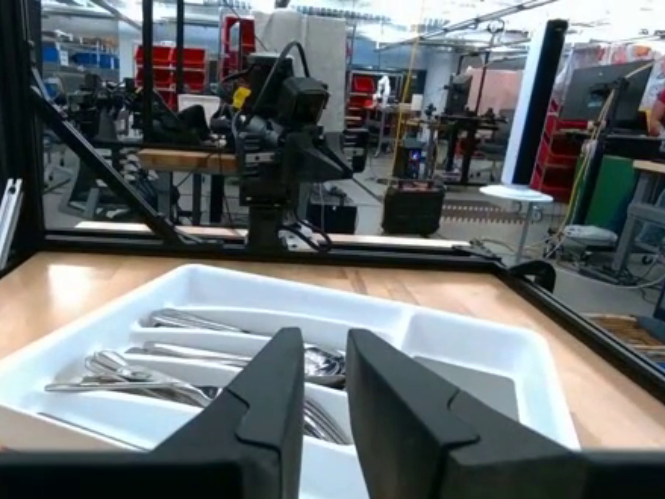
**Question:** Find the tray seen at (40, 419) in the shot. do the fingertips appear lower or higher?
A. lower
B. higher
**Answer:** B

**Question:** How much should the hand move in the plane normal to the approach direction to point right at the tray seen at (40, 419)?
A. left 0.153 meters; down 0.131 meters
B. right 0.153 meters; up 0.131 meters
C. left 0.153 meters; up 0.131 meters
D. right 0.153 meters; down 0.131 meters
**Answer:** A

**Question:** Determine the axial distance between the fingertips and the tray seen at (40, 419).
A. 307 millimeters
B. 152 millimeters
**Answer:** B

